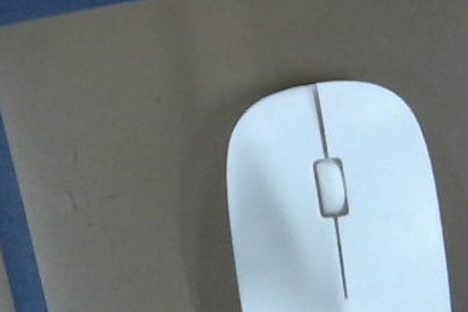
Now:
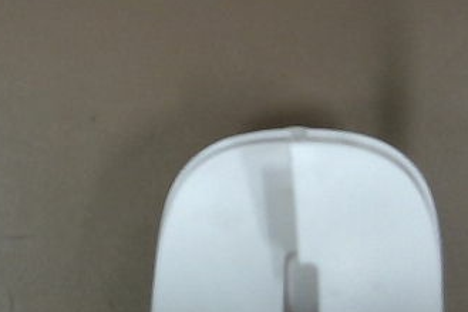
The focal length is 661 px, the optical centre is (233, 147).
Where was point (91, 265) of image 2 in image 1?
[169, 210]
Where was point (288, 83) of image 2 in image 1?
[295, 53]
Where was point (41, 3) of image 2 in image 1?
[111, 21]
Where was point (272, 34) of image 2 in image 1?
[279, 20]
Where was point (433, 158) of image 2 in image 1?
[410, 94]
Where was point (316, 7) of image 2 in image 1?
out of view
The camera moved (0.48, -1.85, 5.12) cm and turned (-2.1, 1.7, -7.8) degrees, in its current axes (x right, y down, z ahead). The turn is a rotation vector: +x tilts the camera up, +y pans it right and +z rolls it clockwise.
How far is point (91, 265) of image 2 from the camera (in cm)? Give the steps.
Same point in image 1: (169, 210)
Lens distortion: small
Corrected for the turn = (169, 210) rotated by (2.1, -1.7, 7.8) degrees = (143, 175)
Shift in y = 175 - 265 = -90 px
Pixels from centre = 175 - 147 = 28 px
Depth = (focal length · move down - pixels from centre · move ahead) / shift = (661 · (-1.85) - 28 · 5.12) / (-90) = (-1222.85 - 143.36) / (-90) = -1366.21 / (-90) = 15.2 cm
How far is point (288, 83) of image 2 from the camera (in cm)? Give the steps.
Same point in image 1: (295, 53)
Lens distortion: small
Corrected for the turn = (295, 53) rotated by (2.1, -1.7, 7.8) degrees = (289, 37)
Shift in y = 37 - 83 = -46 px
Pixels from centre = 37 - 147 = -110 px
Depth = (focal length · move down - pixels from centre · move ahead) / shift = (661 · (-1.85) - (-110) · 5.12) / (-46) = (-1222.85 - (-563.2)) / (-46) = -659.65 / (-46) = 14.3 cm
